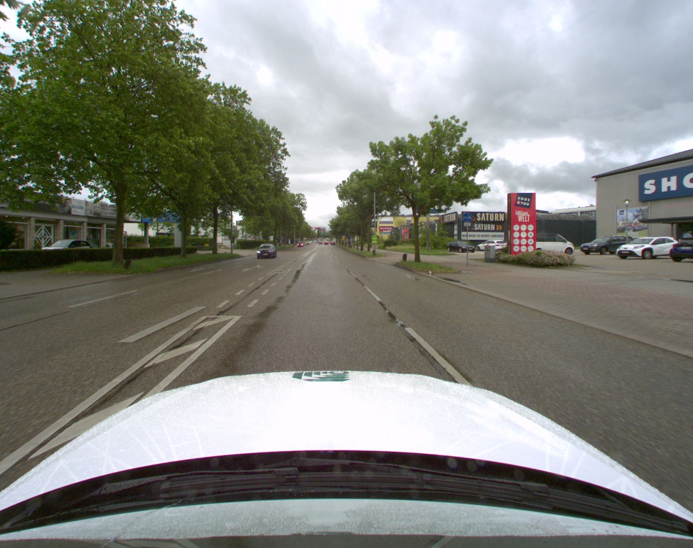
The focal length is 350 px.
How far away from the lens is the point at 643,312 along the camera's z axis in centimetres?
752

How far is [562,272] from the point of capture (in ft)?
53.0

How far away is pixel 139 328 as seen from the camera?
594 centimetres

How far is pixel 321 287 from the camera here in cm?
1157

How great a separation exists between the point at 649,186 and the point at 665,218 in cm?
813

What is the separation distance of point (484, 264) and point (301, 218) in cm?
5582

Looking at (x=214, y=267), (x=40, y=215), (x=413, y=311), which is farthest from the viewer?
(x=40, y=215)

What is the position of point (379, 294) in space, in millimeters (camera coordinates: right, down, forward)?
(901, 550, 10390)

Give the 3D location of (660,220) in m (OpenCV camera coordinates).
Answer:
(32.98, -5.81, 39.36)

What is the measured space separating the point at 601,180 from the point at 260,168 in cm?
4906

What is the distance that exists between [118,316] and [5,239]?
53.8 feet

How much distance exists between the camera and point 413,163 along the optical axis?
20703 millimetres

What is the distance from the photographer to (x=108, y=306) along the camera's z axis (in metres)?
8.31

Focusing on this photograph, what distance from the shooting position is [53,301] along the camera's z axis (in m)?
8.92

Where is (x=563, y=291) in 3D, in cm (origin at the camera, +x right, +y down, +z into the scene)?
(597, 44, 1031)

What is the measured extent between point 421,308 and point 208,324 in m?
4.62

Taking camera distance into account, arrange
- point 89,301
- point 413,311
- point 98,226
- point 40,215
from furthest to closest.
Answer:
point 98,226 → point 40,215 → point 89,301 → point 413,311

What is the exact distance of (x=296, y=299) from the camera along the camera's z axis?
9.15 metres

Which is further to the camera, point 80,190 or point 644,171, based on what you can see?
point 644,171

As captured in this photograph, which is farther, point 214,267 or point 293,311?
point 214,267

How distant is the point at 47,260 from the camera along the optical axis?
58.5ft

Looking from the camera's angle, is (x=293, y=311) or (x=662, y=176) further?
(x=662, y=176)

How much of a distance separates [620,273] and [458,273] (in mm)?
6055
